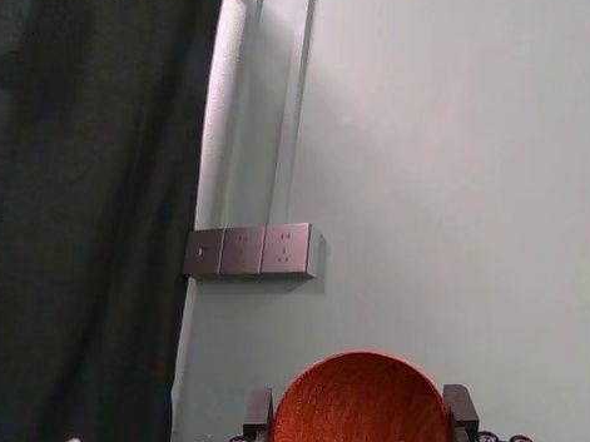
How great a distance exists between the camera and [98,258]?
0.844 meters

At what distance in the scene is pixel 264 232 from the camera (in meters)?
0.853

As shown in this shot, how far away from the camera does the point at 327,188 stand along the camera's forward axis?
871 millimetres

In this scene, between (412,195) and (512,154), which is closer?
(512,154)

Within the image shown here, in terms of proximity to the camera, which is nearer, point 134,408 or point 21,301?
point 21,301

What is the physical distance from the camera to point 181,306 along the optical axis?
0.910 m

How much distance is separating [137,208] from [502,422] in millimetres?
685

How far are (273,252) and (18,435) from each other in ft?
1.513

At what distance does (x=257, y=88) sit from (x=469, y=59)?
0.425 m

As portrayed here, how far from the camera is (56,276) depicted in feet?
2.617

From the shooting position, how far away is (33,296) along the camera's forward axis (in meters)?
0.772

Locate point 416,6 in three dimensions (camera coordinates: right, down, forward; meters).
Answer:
(0.225, -0.396, 0.898)

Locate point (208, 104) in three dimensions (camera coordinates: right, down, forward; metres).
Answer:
(-0.183, -0.248, 1.061)

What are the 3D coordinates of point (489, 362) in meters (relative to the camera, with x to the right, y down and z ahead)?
(0.266, 0.194, 0.659)

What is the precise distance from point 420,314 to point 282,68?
573mm

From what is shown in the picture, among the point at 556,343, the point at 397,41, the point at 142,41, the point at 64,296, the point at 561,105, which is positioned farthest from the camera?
the point at 142,41

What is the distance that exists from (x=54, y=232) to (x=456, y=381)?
2.150ft

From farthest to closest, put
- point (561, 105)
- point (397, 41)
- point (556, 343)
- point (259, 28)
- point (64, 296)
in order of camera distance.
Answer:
point (259, 28)
point (397, 41)
point (64, 296)
point (561, 105)
point (556, 343)

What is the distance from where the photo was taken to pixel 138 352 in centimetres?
85.0

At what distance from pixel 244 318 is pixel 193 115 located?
43.3 centimetres

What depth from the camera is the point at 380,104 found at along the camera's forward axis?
87.3cm

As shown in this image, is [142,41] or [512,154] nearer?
[512,154]

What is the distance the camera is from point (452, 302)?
0.707 meters
